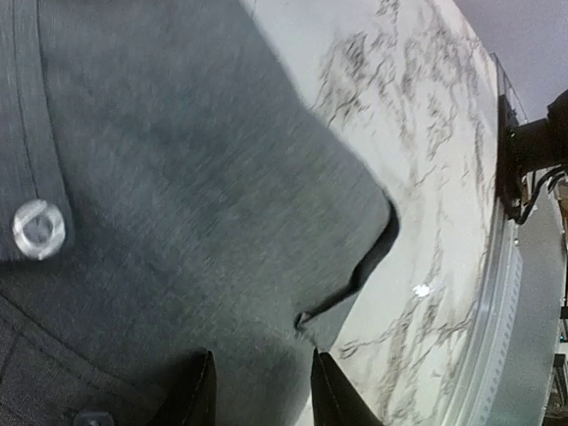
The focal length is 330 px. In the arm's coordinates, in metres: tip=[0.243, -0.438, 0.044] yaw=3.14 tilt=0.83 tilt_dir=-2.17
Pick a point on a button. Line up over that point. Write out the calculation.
Button: at (39, 230)
Spot straight below the gripper: (238, 357)
Offset right in the picture ≈ -0.065 m
Offset up in the picture ≈ 0.040 m
Picture right, in the arm's axes = (cos(yaw), sin(yaw)) = (cos(3.14), sin(3.14)) = (-1.000, 0.002)
Picture up, in the arm's axes = (-sin(yaw), cos(yaw)) = (-0.002, -1.000)
Move = offset right * picture right + offset up * picture up = -0.065 * (-1.000, 0.002) + 0.040 * (-0.002, -1.000) = (0.065, -0.040) m
Target = tip + move = (0.243, -0.438) + (0.065, -0.040) = (0.308, -0.478) m
Distance to move = sqrt(0.065^2 + (-0.040)^2) = 0.076 m
Lined up to begin with (within 0.02 m)? 0.076 >= 0.02, so no
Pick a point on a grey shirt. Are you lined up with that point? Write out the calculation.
Grey shirt: at (115, 91)
Spot straight below the gripper: (238, 357)
Offset right in the picture ≈ -0.047 m
Offset up in the picture ≈ 0.089 m
Picture right, in the arm's axes = (cos(yaw), sin(yaw)) = (cos(3.14), sin(3.14)) = (-1.000, 0.002)
Picture up, in the arm's axes = (-sin(yaw), cos(yaw)) = (-0.002, -1.000)
Move = offset right * picture right + offset up * picture up = -0.047 * (-1.000, 0.002) + 0.089 * (-0.002, -1.000) = (0.047, -0.089) m
Target = tip + move = (0.243, -0.438) + (0.047, -0.089) = (0.290, -0.527) m
Distance to move = sqrt(0.047^2 + (-0.089)^2) = 0.101 m
Lined up (within 0.02 m)? 0.101 >= 0.02, so no
